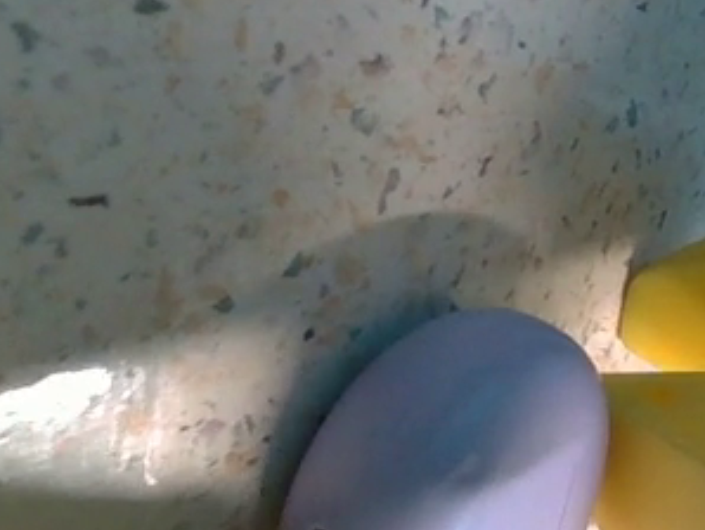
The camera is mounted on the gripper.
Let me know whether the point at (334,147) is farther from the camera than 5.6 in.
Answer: No
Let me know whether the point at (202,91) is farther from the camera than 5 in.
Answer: No
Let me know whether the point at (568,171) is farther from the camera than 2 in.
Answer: Yes
